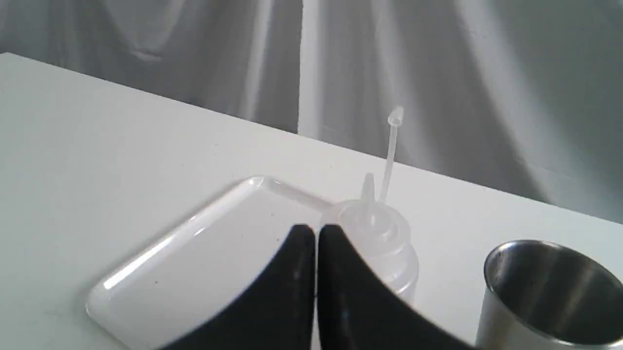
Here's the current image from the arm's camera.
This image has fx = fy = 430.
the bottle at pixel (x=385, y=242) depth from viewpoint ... 25.2 cm
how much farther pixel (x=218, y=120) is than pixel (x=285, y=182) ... 14.2 cm
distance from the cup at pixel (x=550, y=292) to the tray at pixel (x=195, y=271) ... 31.4 cm
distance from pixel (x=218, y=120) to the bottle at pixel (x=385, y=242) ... 52.4 cm
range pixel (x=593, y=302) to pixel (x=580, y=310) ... 1.1 cm
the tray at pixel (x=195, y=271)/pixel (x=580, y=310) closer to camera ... pixel (x=580, y=310)
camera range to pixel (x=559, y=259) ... 32.1 cm
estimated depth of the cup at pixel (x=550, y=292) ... 32.2 cm
